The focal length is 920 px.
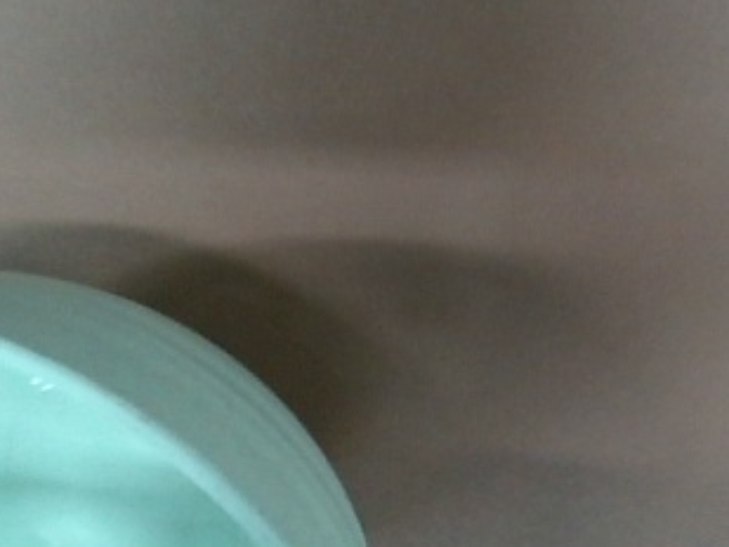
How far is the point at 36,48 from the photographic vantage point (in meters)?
0.170

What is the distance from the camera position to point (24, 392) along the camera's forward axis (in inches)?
7.01

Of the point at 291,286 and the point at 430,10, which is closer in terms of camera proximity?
the point at 430,10

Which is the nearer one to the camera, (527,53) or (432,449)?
(527,53)

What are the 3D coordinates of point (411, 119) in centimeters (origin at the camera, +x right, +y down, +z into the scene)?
(0.8, -2.6, 15.7)

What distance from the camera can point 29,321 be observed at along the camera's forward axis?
0.128 m

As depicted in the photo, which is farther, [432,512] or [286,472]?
[432,512]

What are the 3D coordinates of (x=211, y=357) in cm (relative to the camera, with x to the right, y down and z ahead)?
(-2.3, 1.3, 14.2)

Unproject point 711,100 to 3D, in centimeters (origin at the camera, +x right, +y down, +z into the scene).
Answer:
(5.6, -2.8, 14.4)

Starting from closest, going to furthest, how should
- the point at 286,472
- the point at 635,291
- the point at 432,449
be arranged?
the point at 286,472 → the point at 635,291 → the point at 432,449

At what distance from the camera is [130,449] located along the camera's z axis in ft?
0.594

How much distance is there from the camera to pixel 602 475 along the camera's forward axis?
0.174m

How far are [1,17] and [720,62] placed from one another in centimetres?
12.4

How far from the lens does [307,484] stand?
0.443 feet

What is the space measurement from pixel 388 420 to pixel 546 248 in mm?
48

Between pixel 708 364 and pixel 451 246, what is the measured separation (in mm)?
51

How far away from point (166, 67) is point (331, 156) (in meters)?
0.033

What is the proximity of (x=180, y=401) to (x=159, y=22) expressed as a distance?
0.072 metres

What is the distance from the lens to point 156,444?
4.58 inches

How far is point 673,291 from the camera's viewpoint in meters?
0.157

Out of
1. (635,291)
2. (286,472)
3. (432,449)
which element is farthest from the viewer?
(432,449)

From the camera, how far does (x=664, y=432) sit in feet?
0.550

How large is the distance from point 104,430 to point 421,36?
0.314 feet
